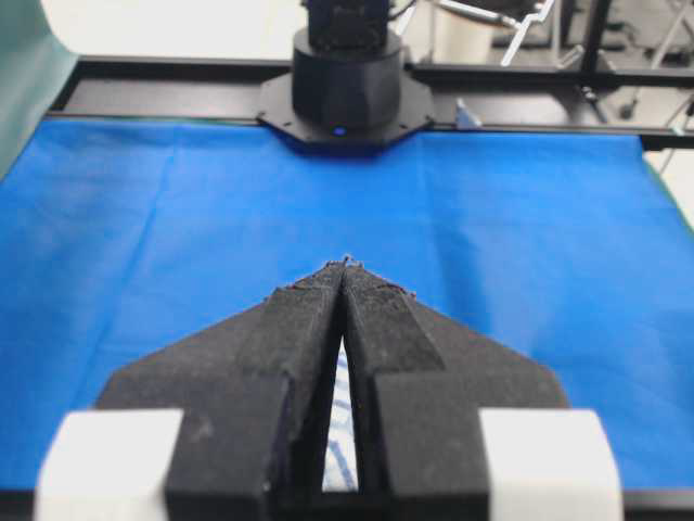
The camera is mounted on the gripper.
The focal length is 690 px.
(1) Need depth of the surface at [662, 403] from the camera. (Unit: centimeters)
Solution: Approximately 8.8 centimeters
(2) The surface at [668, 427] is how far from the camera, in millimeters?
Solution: Approximately 87 millimeters
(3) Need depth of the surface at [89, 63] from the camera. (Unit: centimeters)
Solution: Approximately 86.6 centimeters
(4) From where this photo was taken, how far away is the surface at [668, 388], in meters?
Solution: Approximately 0.089 meters
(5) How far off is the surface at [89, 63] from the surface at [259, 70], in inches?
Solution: Approximately 8.5 inches
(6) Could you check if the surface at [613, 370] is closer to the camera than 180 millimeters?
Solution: Yes
